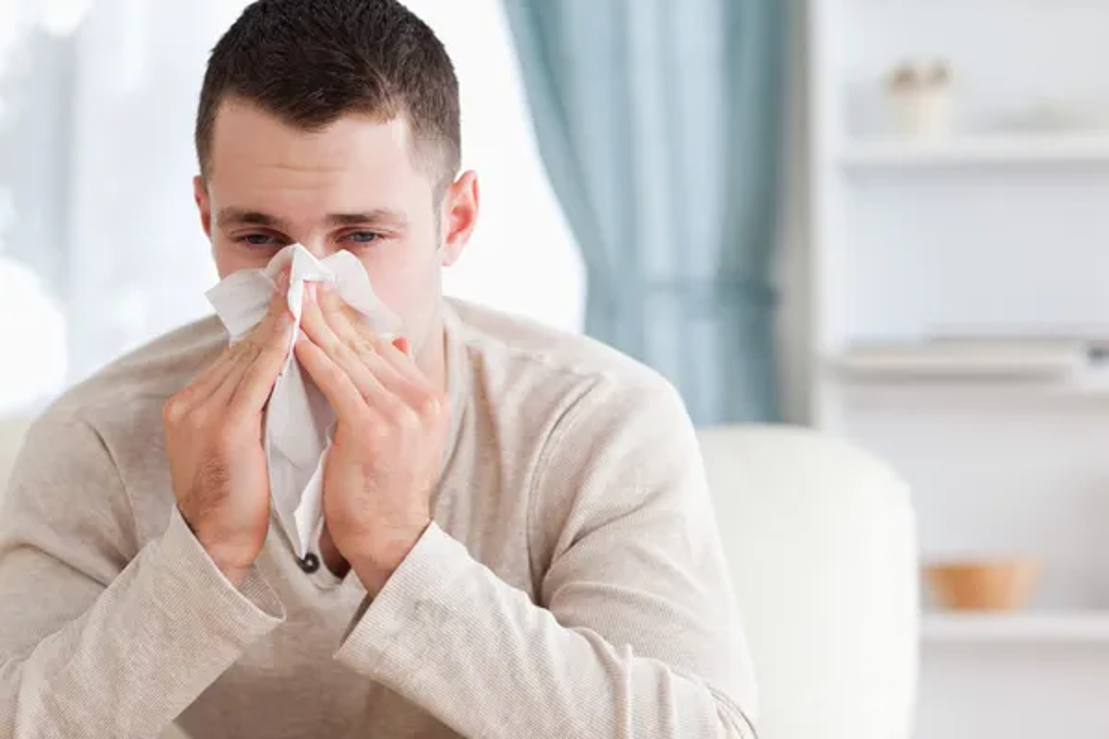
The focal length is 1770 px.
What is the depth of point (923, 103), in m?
3.246
